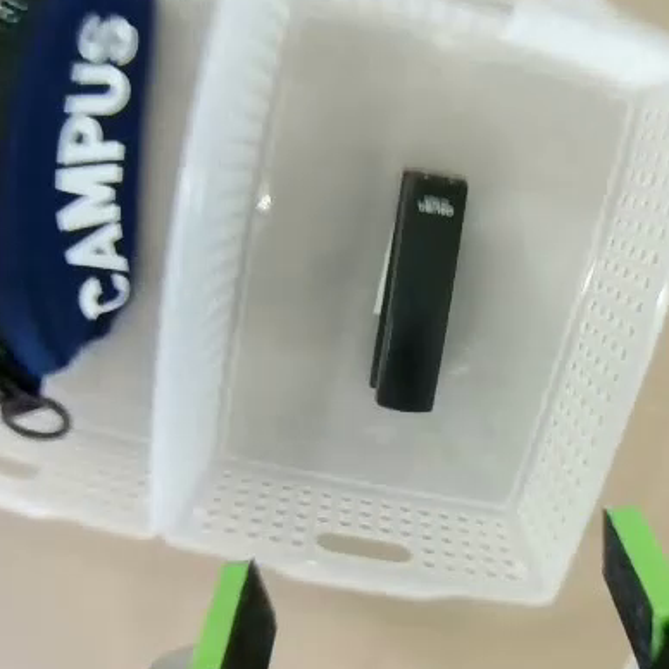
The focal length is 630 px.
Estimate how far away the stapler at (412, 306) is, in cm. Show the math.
Physical size ≈ 11.2 cm
Endpoints: (397, 409), (433, 174)
Apparent size = √((433 − 397)² + (409 − 174)²) = 238 px
Distance = focal length × physical size / apparent size = 630 × 11.2 / 238 = 29.6 cm
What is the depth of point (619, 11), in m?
0.28
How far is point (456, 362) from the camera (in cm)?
35.0
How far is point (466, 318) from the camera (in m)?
0.34
